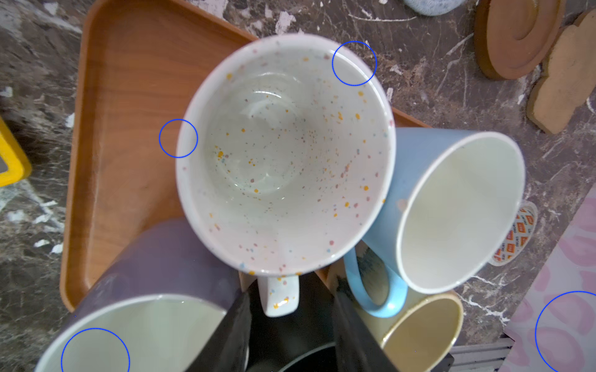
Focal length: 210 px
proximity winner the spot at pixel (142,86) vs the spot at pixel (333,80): the spot at pixel (333,80)
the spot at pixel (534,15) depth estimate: 20.8 cm
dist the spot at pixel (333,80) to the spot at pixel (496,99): 26.6 cm
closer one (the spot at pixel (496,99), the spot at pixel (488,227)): the spot at pixel (488,227)
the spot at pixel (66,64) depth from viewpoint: 12.4 cm
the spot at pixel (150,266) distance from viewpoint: 10.7 cm
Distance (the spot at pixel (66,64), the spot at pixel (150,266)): 12.4 cm
